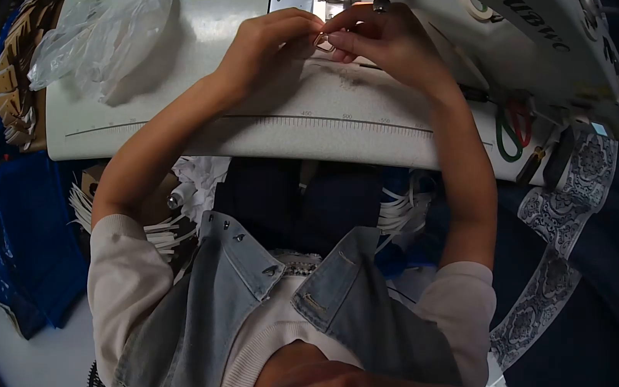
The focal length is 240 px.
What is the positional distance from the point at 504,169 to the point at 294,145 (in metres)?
0.353

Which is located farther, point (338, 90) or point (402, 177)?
point (402, 177)

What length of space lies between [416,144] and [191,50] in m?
0.322

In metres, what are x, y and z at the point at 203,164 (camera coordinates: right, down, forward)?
(-0.459, -0.126, 0.940)

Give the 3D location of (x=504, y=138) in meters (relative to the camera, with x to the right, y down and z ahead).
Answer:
(0.314, -0.090, 0.276)

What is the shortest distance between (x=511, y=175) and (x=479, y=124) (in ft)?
0.420

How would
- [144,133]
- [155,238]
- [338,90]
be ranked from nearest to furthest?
[144,133]
[338,90]
[155,238]

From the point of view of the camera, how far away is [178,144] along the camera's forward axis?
0.227 meters

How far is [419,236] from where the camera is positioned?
0.991 m

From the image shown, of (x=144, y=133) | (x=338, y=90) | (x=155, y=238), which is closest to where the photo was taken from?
(x=144, y=133)

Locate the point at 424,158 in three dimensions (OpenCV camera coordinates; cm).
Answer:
(15.9, -4.9, 29.8)

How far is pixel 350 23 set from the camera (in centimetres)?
19.0

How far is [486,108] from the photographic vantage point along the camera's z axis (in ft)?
0.875

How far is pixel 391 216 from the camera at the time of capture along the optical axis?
0.851 metres

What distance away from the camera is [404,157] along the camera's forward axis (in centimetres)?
29.8

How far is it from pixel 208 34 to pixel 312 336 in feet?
1.247

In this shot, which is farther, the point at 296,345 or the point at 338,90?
the point at 338,90

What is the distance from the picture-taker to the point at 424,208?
3.248ft

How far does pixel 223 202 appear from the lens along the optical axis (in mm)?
447

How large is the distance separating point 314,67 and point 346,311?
0.903ft

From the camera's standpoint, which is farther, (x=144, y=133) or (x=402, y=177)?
(x=402, y=177)

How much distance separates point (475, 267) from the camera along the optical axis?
0.709 ft

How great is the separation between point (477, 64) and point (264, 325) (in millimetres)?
435
